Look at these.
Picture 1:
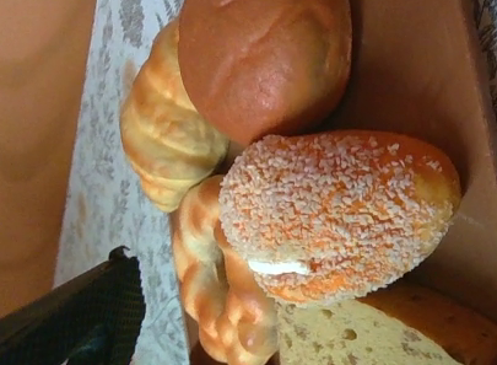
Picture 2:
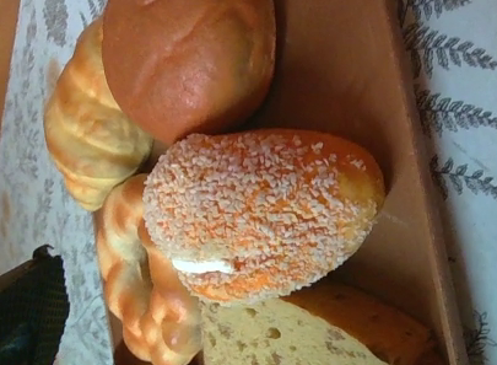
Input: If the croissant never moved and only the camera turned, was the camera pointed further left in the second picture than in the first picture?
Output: No
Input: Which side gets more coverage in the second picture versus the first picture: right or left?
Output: Right
